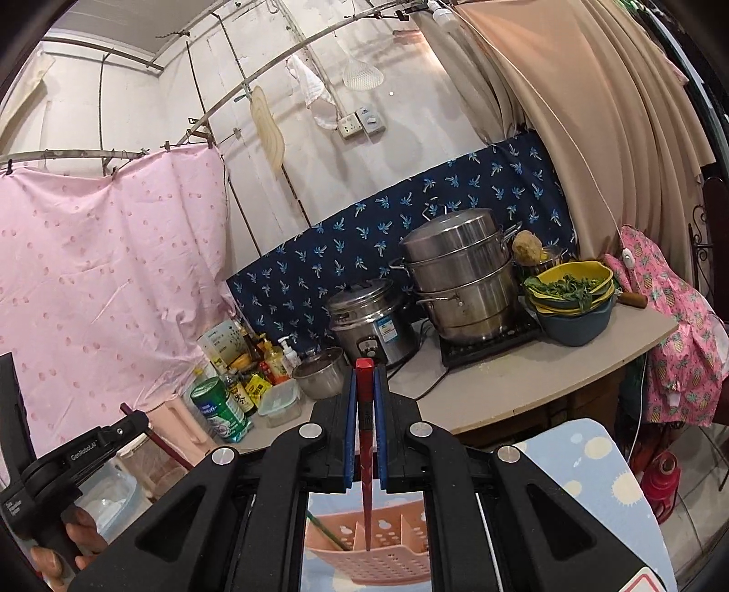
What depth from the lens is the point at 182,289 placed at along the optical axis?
0.944 metres

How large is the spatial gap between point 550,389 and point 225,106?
1.690m

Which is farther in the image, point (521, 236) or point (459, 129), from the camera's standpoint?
point (459, 129)

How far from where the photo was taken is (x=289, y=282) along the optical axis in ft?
3.764

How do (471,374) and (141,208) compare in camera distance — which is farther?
(141,208)

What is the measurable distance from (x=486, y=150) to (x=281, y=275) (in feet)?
3.097

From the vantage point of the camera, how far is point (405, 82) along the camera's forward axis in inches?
35.48

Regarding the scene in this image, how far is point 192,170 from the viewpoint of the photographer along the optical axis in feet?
3.181

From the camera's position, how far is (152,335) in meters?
0.753

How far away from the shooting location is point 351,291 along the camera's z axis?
903mm

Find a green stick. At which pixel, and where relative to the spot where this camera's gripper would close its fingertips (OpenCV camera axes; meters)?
(326, 533), offset (-0.056, 0.277, 0.164)

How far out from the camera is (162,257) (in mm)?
870

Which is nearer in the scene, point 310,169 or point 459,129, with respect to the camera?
point 459,129

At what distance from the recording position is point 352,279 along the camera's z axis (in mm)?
1085

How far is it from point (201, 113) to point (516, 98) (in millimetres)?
1429

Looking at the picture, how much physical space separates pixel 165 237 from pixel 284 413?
0.804 metres

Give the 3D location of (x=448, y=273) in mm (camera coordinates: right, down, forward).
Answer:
(193, -78, 647)

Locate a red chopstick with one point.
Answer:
[366, 437]

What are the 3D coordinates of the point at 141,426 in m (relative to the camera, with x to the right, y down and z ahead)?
(-0.196, 0.105, 0.171)
